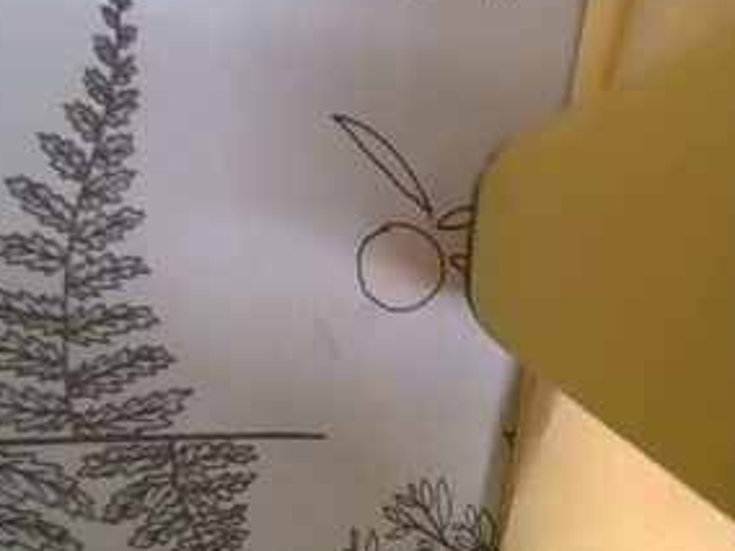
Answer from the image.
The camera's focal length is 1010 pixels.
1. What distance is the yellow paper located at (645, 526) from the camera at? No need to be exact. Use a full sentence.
By my estimate, the yellow paper located at (645, 526) is 10 centimetres from the camera.
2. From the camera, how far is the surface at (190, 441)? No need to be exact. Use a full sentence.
The estimated depth of the surface at (190, 441) from the camera is 8 centimetres.
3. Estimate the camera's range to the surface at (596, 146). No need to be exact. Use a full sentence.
Looking through the camera, the surface at (596, 146) is about 7 centimetres away.
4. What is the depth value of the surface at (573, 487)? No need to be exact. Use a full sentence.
The camera sees the surface at (573, 487) at a depth of 9 centimetres.
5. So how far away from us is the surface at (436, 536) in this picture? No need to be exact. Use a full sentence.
In this image, the depth of the surface at (436, 536) is roughly 9 centimetres.
